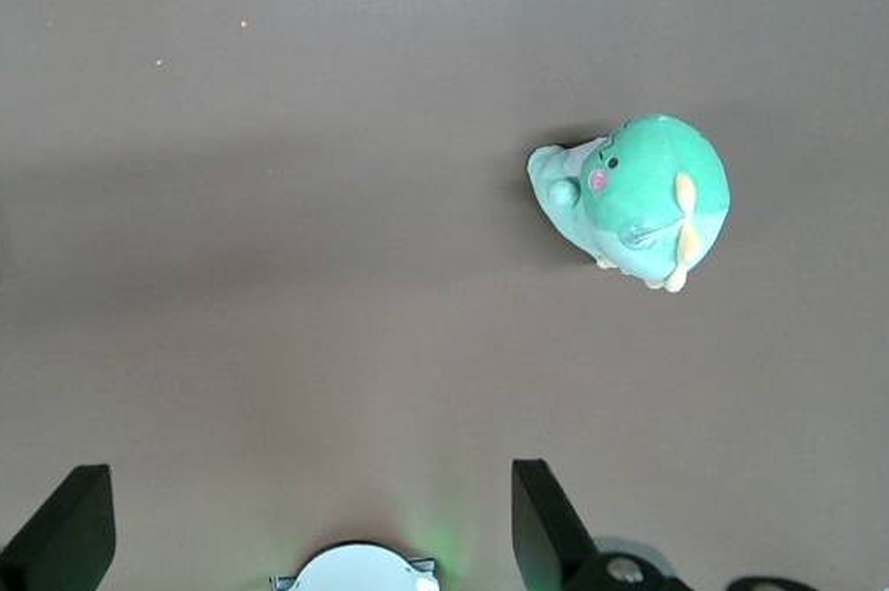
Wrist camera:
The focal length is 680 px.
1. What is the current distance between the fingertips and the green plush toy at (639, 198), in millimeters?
387 millimeters.
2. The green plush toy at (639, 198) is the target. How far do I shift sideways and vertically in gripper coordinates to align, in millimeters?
Right by 214 millimeters, up by 44 millimeters.
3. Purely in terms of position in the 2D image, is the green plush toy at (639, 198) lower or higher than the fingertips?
Higher.
